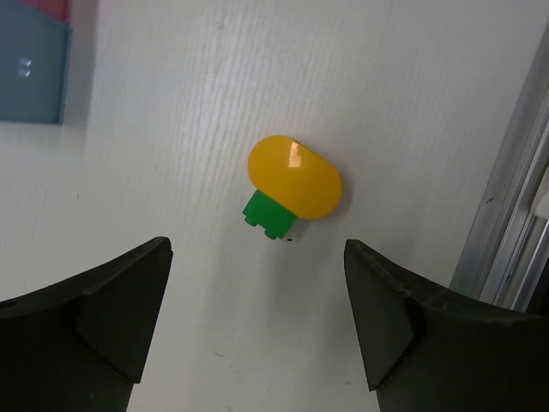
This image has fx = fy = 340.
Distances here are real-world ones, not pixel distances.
Going straight from point (383, 373) to point (464, 68) covers 201 mm.
Point (322, 267) sits deeper in the scene than point (383, 373), by 151 mm.
Point (464, 68) lies at roughly 213 mm from the camera.
In this image, the depth of point (206, 298) is roughly 270 mm.
The distance between the lens and point (466, 293) is 237 mm.
In the real scene, point (223, 163) and point (322, 267) are separated by 106 mm, point to point.
Measured from the camera, point (475, 191) is 225 mm away.
